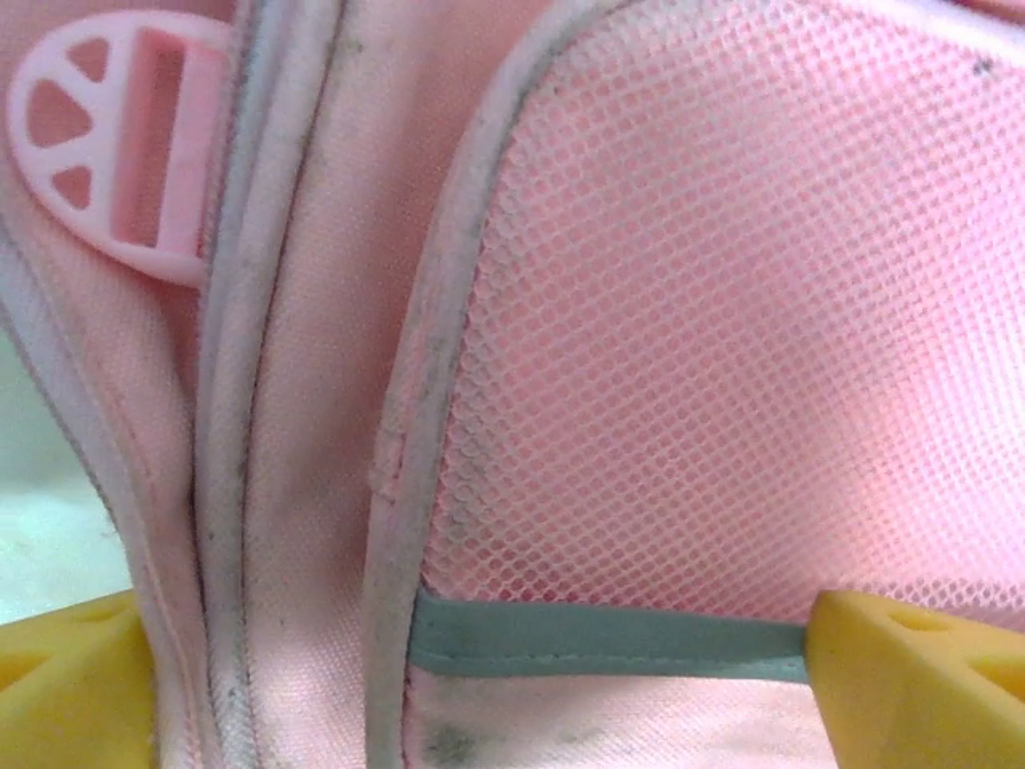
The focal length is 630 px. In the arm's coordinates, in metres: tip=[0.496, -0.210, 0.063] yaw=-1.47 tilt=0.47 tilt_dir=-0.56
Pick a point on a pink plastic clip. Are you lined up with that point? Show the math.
Pink plastic clip: at (116, 95)
Going straight down, the gripper lands at: (507, 619)
Error right in the picture ≈ -0.050 m
Error up in the picture ≈ 0.071 m
Picture right, in the arm's axes = (cos(yaw), sin(yaw)) = (cos(-1.47), sin(-1.47)) = (0.101, -0.995)
Picture up, in the arm's axes = (-sin(yaw), cos(yaw)) = (0.995, 0.101)
Move = error right * picture right + error up * picture up = -0.050 * (0.101, -0.995) + 0.071 * (0.995, 0.101) = (0.066, 0.057) m
Target = tip + move = (0.496, -0.210) + (0.066, 0.057) = (0.562, -0.153) m
Distance to move = sqrt(0.066^2 + 0.057^2) = 0.087 m
Lined up (within 0.02 m)? 0.087 >= 0.02, so no
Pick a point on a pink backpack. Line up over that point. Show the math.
Pink backpack: at (546, 343)
Going straight down, the gripper lands at: (507, 619)
Error right in the picture ≈ 0.000 m
Error up in the picture ≈ 0.041 m
Picture right, in the arm's axes = (cos(yaw), sin(yaw)) = (cos(-1.47), sin(-1.47)) = (0.101, -0.995)
Picture up, in the arm's axes = (-sin(yaw), cos(yaw)) = (0.995, 0.101)
Move = error right * picture right + error up * picture up = 0.000 * (0.101, -0.995) + 0.041 * (0.995, 0.101) = (0.041, 0.004) m
Target = tip + move = (0.496, -0.210) + (0.041, 0.004) = (0.537, -0.206) m
Distance to move = sqrt(0.041^2 + 0.004^2) = 0.041 m
Lined up already (within 0.02 m)? 0.041 >= 0.02, so no
